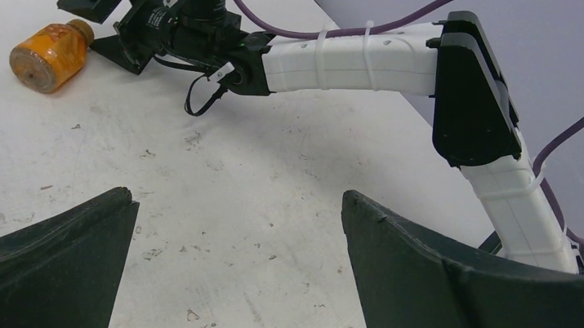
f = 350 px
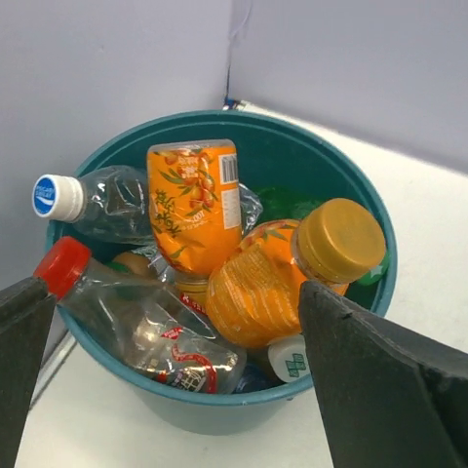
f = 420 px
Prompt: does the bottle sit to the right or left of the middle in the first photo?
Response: left

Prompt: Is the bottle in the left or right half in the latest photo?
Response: left

